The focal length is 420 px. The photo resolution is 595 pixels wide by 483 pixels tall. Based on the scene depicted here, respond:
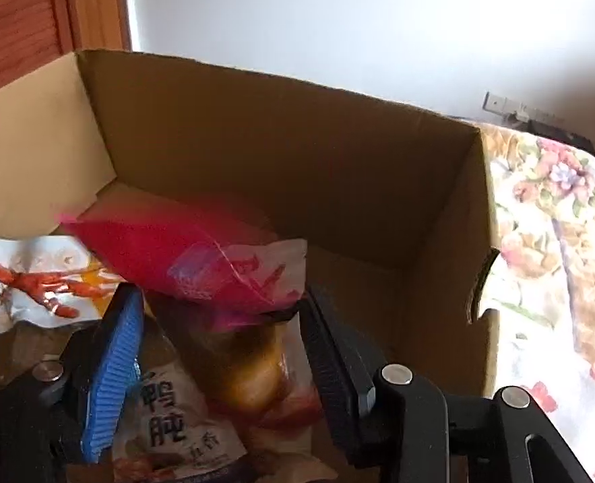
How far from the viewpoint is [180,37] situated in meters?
1.827

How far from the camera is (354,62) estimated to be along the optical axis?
66.66 inches

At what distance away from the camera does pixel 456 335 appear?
5.86 inches

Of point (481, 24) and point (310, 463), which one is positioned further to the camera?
point (481, 24)

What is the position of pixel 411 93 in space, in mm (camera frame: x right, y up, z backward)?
(523, 631, -1710)

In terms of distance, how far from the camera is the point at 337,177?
267 millimetres

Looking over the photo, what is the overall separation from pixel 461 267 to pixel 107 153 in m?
0.292

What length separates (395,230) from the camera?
0.908ft

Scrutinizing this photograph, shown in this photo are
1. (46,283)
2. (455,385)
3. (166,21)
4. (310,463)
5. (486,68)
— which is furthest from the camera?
(166,21)

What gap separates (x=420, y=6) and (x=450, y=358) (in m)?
1.681

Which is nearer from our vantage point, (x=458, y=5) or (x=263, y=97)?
(x=263, y=97)

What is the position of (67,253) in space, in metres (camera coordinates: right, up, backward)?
(-0.137, -0.010, -0.224)

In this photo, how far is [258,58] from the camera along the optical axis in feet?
5.934

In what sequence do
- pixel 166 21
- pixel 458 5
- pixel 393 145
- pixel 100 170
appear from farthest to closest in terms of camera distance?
pixel 166 21 → pixel 458 5 → pixel 100 170 → pixel 393 145

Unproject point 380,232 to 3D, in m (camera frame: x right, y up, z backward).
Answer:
(0.057, 0.005, -0.281)

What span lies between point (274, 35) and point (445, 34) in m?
0.767

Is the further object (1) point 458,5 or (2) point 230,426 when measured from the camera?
(1) point 458,5

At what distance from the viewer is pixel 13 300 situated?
190 millimetres

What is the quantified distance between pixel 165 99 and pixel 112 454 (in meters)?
0.231

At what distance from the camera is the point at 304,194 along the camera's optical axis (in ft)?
0.927

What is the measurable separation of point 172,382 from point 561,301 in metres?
0.676

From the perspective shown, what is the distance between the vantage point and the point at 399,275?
295 millimetres

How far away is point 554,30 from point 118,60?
1.744 m
